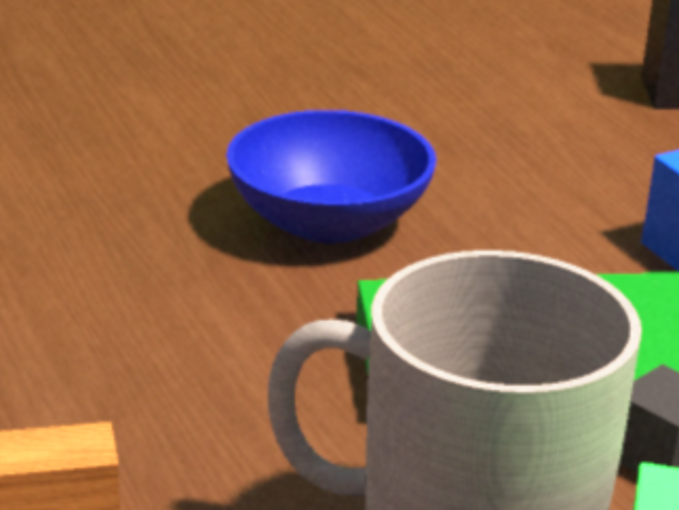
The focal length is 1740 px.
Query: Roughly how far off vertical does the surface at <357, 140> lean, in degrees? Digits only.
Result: 28
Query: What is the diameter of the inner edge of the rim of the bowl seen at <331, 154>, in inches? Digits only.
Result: 3.6
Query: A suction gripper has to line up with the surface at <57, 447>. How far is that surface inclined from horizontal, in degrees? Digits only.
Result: 0
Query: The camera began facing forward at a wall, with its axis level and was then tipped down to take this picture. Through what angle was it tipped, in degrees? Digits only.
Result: 30
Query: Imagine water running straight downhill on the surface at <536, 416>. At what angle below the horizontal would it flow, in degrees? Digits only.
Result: 90
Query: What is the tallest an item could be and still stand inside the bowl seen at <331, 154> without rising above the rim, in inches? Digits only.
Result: 1.2
